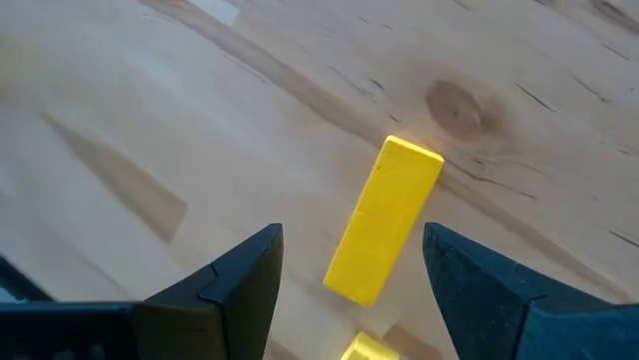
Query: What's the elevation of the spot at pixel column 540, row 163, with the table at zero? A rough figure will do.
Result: 0.00 metres
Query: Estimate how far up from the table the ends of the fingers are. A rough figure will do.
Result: 0.05 metres
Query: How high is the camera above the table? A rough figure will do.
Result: 0.15 metres
